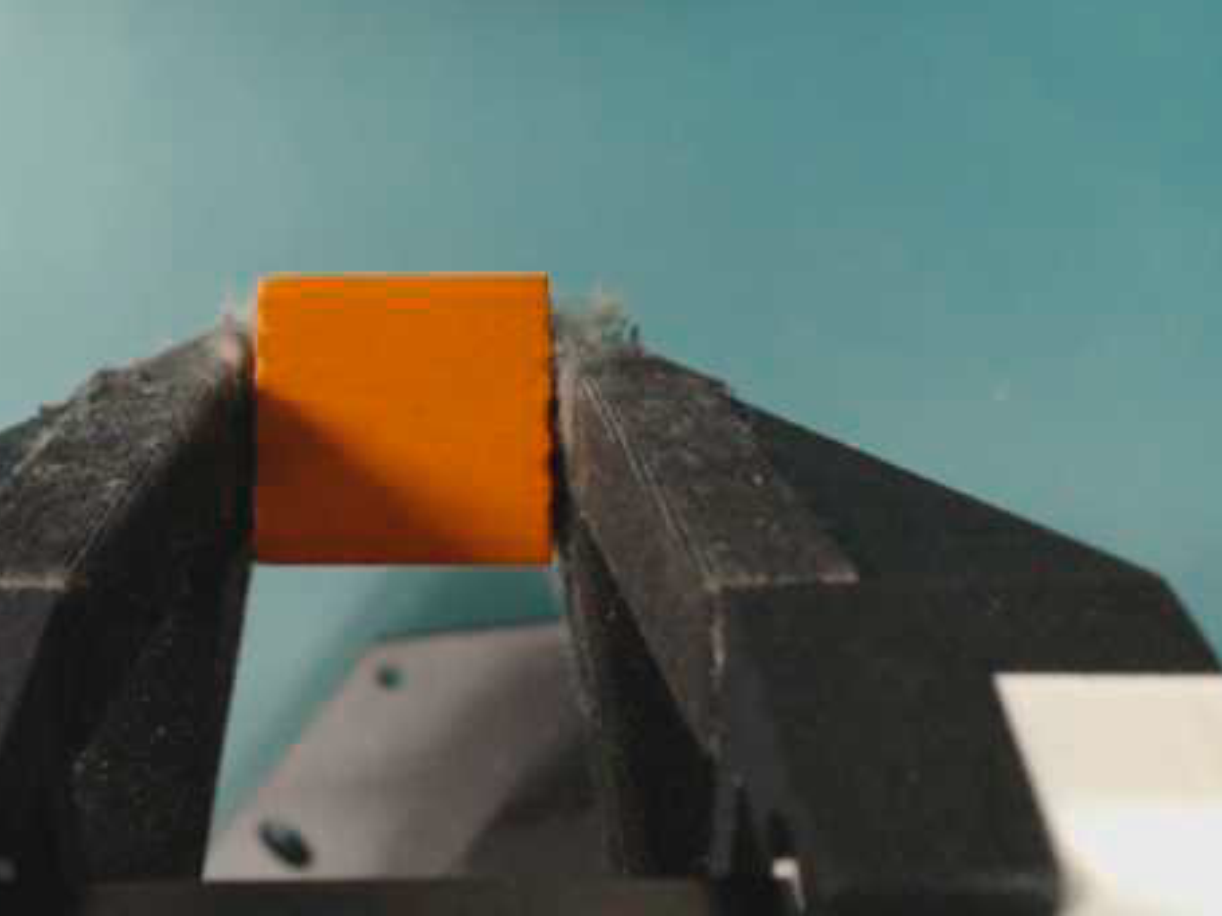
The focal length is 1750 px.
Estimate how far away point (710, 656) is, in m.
0.100
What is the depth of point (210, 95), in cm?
38.5
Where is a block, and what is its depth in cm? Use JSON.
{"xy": [398, 412], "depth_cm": 14.1}
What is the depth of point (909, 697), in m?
0.079
